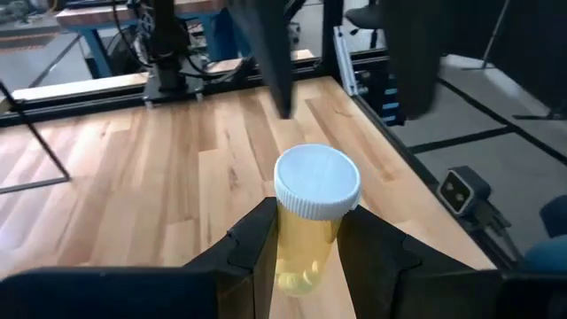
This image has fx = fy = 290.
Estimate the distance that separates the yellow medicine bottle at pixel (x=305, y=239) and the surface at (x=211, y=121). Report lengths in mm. 489
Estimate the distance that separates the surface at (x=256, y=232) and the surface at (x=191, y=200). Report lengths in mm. 352
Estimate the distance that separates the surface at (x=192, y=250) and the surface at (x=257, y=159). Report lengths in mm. 176
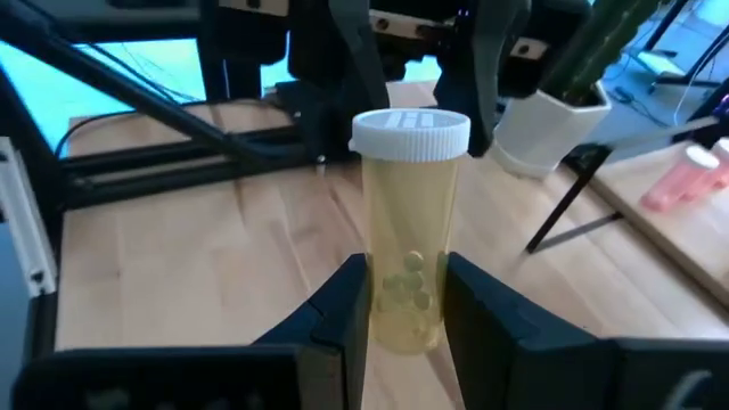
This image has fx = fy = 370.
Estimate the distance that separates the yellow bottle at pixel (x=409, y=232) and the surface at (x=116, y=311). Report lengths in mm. 377
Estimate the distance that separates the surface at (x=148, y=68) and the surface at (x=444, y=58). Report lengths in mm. 633
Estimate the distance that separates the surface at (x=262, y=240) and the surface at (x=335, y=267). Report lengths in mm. 92
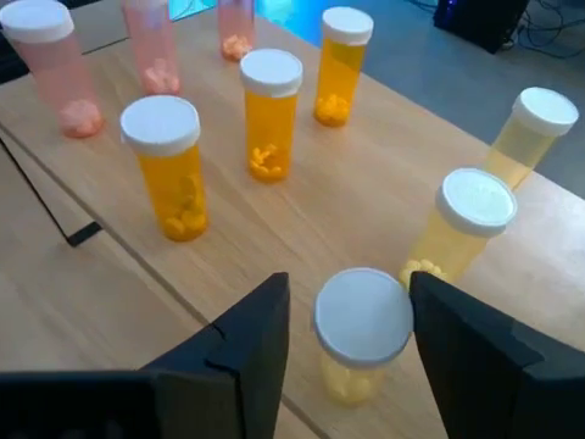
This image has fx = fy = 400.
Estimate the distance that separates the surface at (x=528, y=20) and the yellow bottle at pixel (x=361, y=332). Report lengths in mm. 3085
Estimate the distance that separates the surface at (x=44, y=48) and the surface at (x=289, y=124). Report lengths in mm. 113
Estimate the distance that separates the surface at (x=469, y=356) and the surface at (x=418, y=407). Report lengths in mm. 89
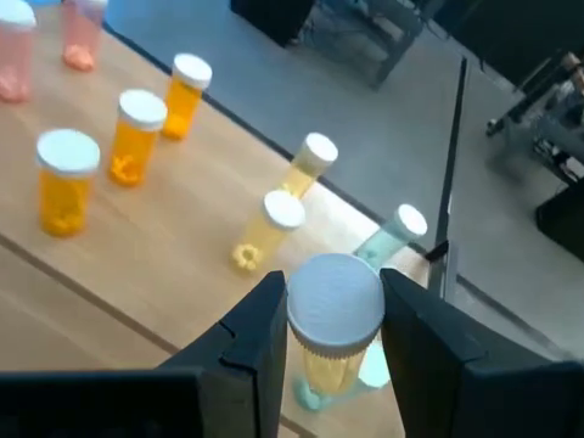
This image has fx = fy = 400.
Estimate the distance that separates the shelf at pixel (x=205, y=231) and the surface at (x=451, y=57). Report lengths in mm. 4971
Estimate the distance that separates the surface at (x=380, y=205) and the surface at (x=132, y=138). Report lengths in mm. 1992
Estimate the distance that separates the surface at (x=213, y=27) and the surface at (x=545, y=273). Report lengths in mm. 2674
